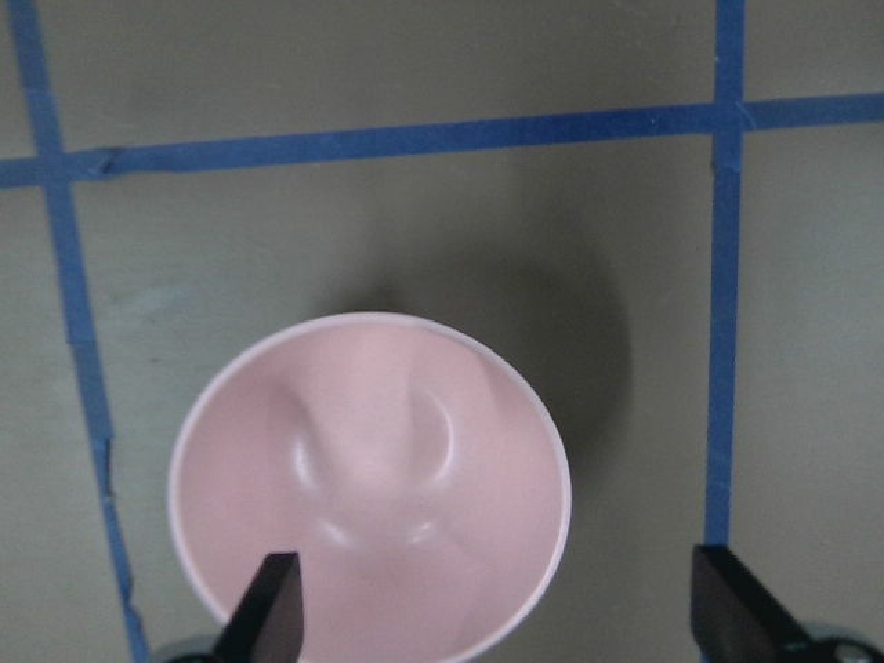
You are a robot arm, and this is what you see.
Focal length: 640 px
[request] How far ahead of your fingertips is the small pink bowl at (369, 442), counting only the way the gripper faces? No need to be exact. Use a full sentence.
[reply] Measured along the approach axis, the fingertips are short of the small pink bowl at (369, 442) by 0.07 meters.
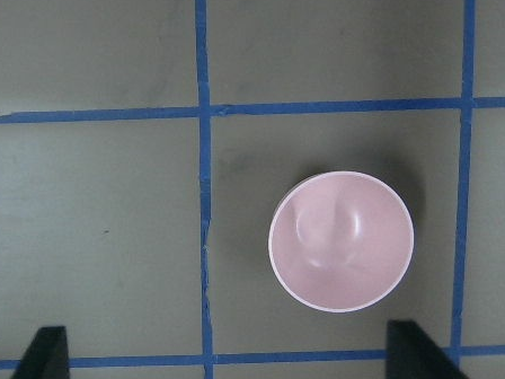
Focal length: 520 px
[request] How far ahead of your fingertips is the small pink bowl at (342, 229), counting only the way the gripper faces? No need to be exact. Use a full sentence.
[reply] Measured along the approach axis, the fingertips are short of the small pink bowl at (342, 229) by 0.32 meters.
